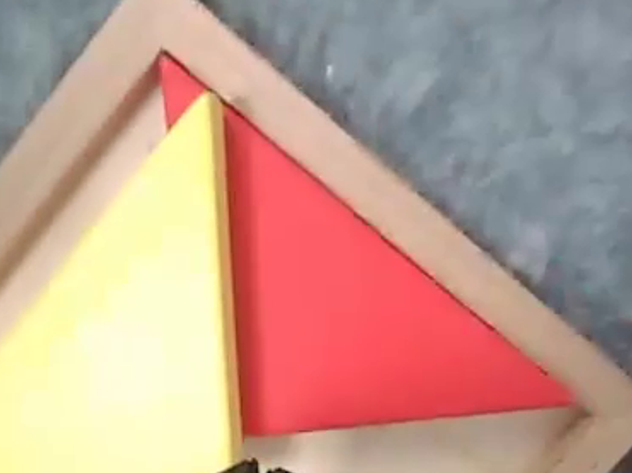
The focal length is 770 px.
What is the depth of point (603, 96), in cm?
14.8
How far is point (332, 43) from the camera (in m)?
0.147
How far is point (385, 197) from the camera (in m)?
0.143
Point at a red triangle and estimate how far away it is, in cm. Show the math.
Position in the image: (354, 337)
Opposite edges: (248, 434), (399, 253)
Span in the image = √((399 - 248)² + (434 - 253)²) = 236 px
Actual span ≈ 4.4 cm
Depth = focal length × actual span / span in the image = 770 × 4.4 / 236 = 14.4 cm
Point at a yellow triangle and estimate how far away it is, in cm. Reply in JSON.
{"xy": [103, 400], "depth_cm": 14.3}
